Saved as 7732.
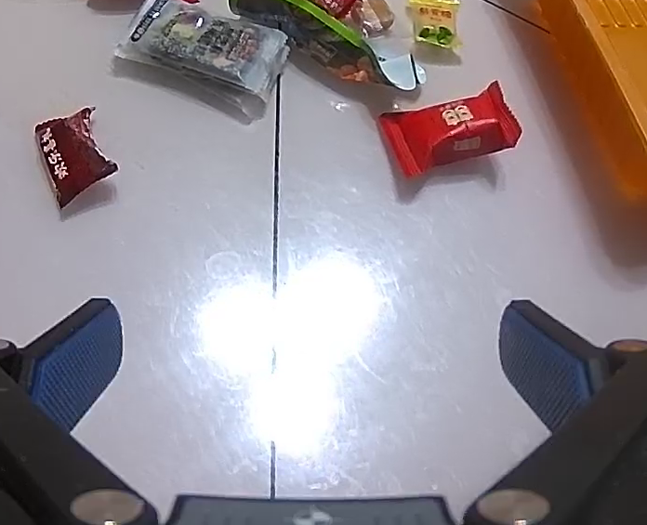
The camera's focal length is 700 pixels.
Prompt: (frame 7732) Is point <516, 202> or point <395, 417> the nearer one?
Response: Point <395, 417>.

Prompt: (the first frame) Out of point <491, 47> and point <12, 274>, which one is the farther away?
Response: Point <491, 47>.

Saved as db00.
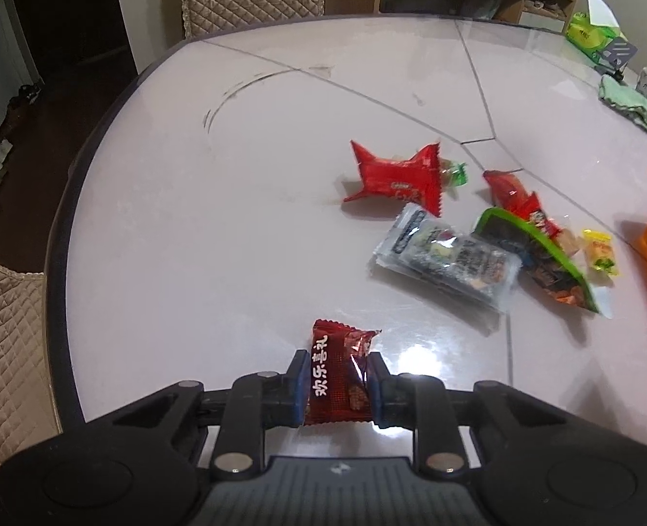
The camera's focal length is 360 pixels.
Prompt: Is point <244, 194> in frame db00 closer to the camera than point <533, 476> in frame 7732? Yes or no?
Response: No.

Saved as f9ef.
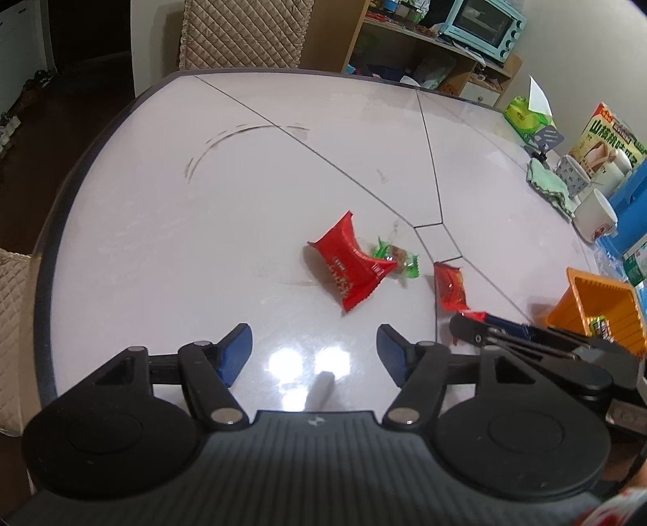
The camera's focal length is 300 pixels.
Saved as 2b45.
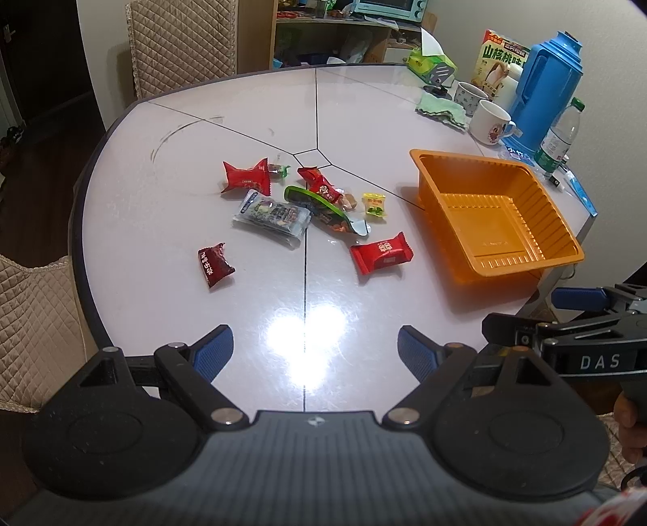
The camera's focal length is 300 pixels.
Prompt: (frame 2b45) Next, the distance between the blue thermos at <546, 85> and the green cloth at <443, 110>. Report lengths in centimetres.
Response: Around 27.4 centimetres.

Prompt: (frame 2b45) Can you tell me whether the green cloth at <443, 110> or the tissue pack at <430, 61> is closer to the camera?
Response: The green cloth.

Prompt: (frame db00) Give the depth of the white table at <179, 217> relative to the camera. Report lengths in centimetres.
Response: Around 24.5 centimetres.

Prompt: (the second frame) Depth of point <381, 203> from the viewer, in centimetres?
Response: Around 25.4 centimetres.

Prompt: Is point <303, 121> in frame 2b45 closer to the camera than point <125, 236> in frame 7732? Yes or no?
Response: No.

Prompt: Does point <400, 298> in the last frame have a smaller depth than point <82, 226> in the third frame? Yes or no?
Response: No.

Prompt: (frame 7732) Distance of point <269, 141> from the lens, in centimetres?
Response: Around 35.2 centimetres.

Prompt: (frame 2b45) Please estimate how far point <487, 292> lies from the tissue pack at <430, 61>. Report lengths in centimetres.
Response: Around 70.9 centimetres.

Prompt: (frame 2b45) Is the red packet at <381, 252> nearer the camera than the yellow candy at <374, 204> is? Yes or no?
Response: Yes.

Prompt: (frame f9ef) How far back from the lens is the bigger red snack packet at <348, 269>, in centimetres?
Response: Around 21.9 centimetres.

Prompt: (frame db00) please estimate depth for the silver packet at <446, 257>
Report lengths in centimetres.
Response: Around 20.1 centimetres.

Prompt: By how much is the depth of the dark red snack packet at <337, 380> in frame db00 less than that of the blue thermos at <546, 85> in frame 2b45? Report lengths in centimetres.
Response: 28.8 centimetres.

